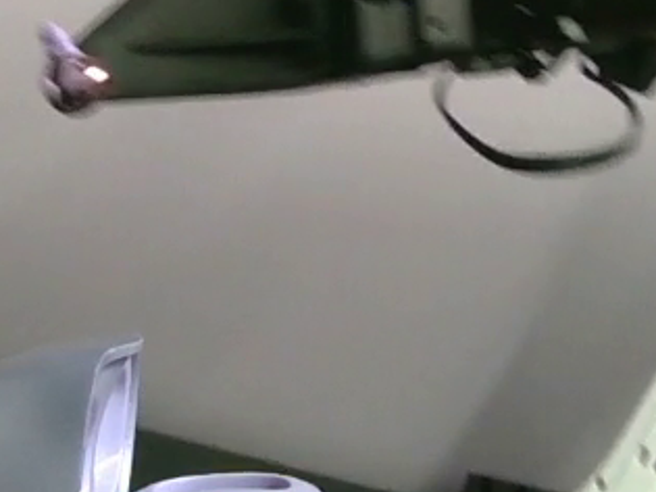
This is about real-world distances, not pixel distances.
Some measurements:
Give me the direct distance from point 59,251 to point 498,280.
39.3 cm
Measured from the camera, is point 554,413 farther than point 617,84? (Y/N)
Y
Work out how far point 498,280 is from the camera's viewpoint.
78.0 cm
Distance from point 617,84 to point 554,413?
52.7 cm
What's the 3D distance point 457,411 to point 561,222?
19.0 cm
